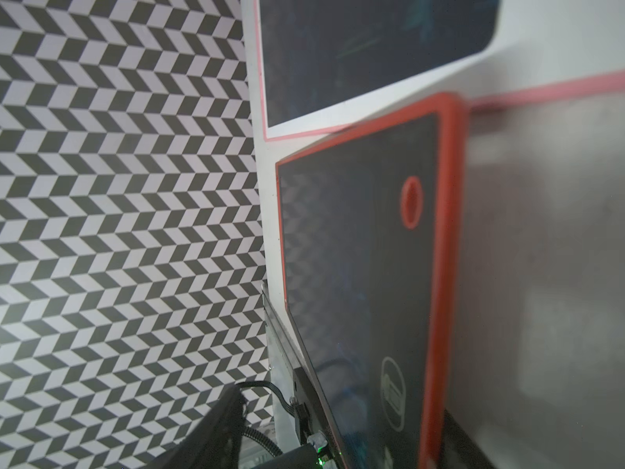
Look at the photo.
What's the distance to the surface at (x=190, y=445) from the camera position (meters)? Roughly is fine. 0.06 meters
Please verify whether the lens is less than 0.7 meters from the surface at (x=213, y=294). yes
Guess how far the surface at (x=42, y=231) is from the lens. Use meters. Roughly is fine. 0.36 meters
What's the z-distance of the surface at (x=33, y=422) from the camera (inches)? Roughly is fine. 15 inches
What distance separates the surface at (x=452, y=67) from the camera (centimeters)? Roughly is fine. 7 centimeters
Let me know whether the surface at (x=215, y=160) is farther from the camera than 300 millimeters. yes
